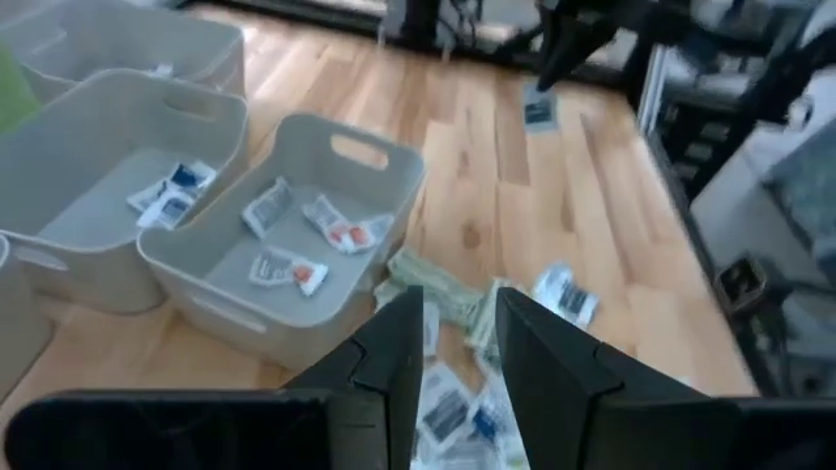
Measured along the approach axis, the fingertips are short of the bin at pixel (x=282, y=325) by 11.7 centimetres.
Centering the claw on the bin at pixel (x=282, y=325) means moving it 9.1 centimetres left and 7.7 centimetres down.
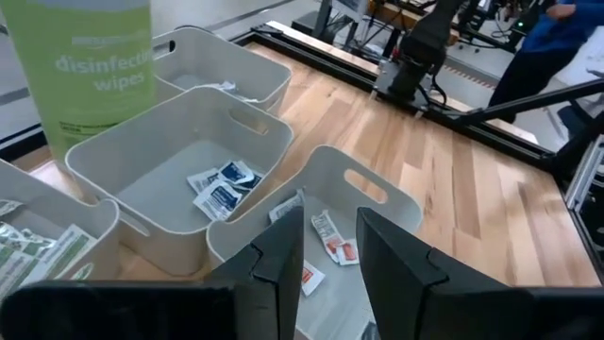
Measured along the approach axis, the fingertips are short of the bin at pixel (x=130, y=165) by 21.5 centimetres.
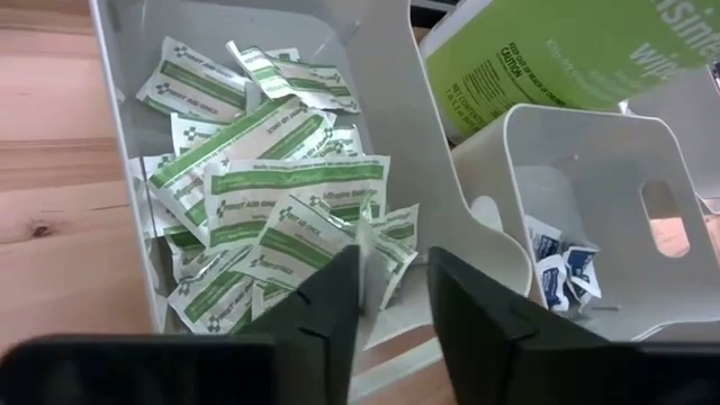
Measured along the approach axis, the fingertips are short of the white packet at pixel (x=286, y=78) by 8.2 centimetres.
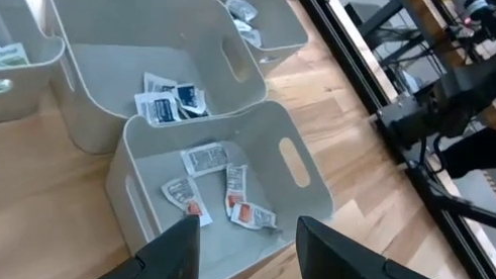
Measured along the approach axis, the fingertips are short of the grey bin at pixel (x=165, y=34) by 31.7 centimetres.
